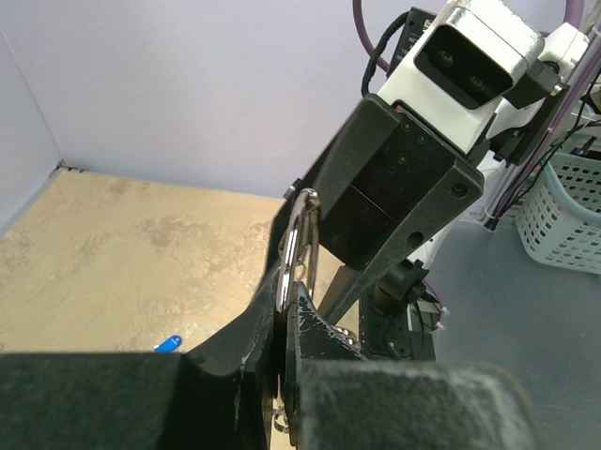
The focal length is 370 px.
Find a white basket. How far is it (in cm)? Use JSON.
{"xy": [558, 222], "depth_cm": 68.8}
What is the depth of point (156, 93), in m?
0.745
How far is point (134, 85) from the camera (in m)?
0.738
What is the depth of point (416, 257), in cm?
56.2
